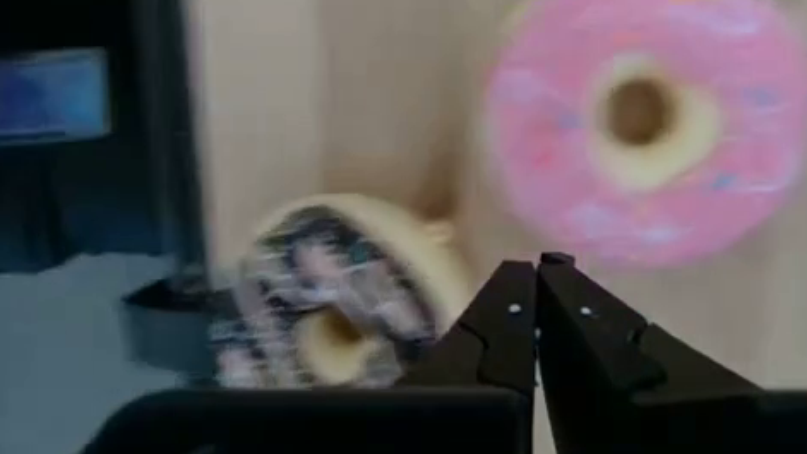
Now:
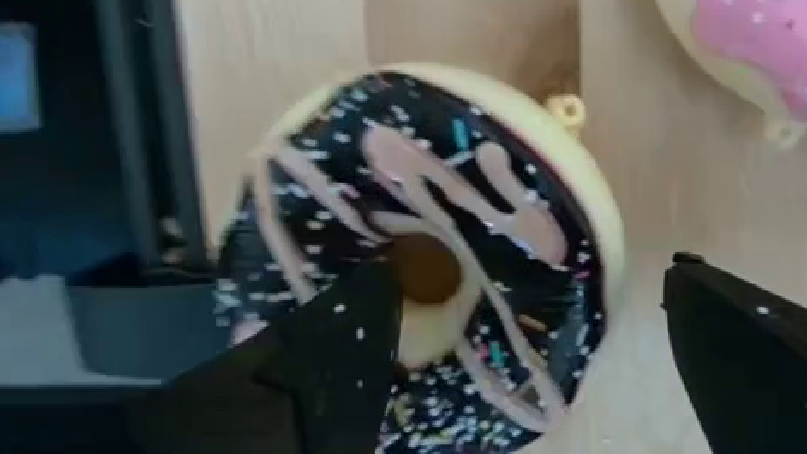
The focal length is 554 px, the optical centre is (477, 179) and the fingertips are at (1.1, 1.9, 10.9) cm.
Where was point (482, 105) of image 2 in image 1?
[378, 234]
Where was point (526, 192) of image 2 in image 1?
[395, 291]
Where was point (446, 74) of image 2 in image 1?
[362, 207]
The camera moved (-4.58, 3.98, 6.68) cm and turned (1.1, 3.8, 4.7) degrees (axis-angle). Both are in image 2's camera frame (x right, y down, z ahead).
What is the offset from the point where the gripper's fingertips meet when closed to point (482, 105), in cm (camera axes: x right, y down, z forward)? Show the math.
Same point in image 1: (378, 234)
Lens distortion: small
Corrected for the turn = (378, 234) rotated by (-1.1, -3.8, -4.7) degrees = (345, 255)
Disparity in y = 255 - 105 = 150 px
Pixels from centre = 255 - 179 = 76 px
Depth = (focal length * move down - pixels from centre * move ahead) / disparity = (554 * 3.98 - 76 * 6.68) / 150 = (2204.92 - 507.68) / 150 = 1697.24 / 150 = 11.3 cm
Right of the camera = (x - centre x) * depth / focal length = (482 - 477) * 11.3 / 554 = 0.1 cm
Down from the camera = (y - centre y) * depth / focal length = (105 - 179) * 11.3 / 554 = -1.5 cm
Offset = (right, down, depth) - fingertips = (0.1, -1.5, 11.3) - (1.1, 1.9, 10.9) = (-1.0, -3.4, 0.4) cm
Between the fingers? no
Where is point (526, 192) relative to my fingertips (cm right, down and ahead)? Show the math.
Same point in image 1: (395, 291)
Lens distortion: small
Corrected for the turn = (395, 291) rotated by (-1.1, -3.8, -4.7) degrees = (367, 311)
Disparity in x = 367 - 526 = -159 px
Pixels from centre = 367 - 477 = -110 px
Depth = (focal length * move right - pixels from centre * move ahead) / disparity = (554 * (-4.58) - (-110) * 6.68) / (-159) = (-2537.32 - (-734.8)) / (-159) = -1802.52 / (-159) = 11.3 cm
Right of the camera = (x - centre x) * depth / focal length = (526 - 477) * 11.3 / 554 = 1.0 cm
Down from the camera = (y - centre y) * depth / focal length = (192 - 179) * 11.3 / 554 = 0.3 cm
Offset = (right, down, depth) - fingertips = (1.0, 0.3, 11.3) - (1.1, 1.9, 10.9) = (-0.1, -1.6, 0.4) cm
Between the fingers? maybe
